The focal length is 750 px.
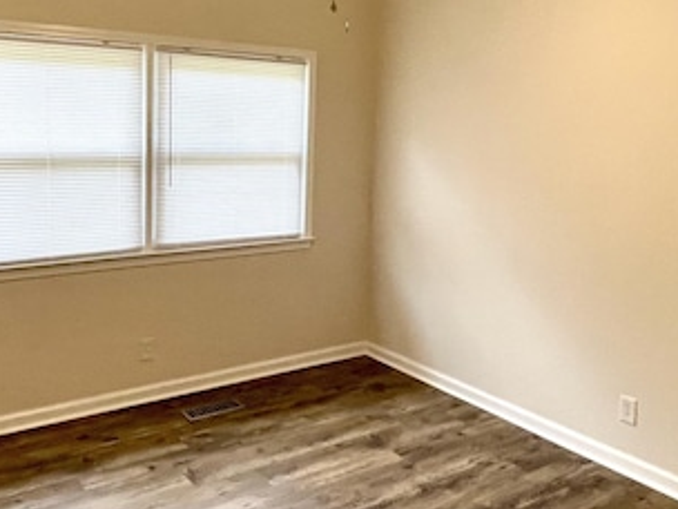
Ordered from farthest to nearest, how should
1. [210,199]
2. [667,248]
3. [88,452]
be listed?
[210,199]
[88,452]
[667,248]

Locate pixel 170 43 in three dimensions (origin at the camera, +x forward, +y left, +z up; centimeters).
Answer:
(398, 85, 109)

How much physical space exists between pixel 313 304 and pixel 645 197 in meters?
2.26

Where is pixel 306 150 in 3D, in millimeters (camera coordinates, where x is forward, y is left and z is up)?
(4553, 179, 625)

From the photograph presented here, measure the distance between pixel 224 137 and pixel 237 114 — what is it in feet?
0.49

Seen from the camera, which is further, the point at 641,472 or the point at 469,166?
the point at 469,166

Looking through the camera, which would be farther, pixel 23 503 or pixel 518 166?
pixel 518 166

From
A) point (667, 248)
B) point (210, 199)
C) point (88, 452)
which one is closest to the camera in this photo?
point (667, 248)

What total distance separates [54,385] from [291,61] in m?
2.16

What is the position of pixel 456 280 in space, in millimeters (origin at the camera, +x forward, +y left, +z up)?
(4212, -674, -144)

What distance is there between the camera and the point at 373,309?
493 cm

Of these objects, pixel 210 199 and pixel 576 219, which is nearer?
pixel 576 219

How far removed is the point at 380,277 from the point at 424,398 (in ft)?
3.07

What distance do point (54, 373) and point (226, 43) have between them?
1.93 meters

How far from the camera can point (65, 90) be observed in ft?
12.3

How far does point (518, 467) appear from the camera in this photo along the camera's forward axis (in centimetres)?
336

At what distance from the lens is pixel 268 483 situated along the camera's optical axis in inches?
128

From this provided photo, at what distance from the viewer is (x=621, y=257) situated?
127 inches

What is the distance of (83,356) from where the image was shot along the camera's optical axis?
399 centimetres

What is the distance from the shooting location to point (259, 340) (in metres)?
4.55

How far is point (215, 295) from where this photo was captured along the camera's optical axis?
4350mm

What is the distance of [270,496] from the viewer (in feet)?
10.3

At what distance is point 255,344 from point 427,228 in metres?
1.23
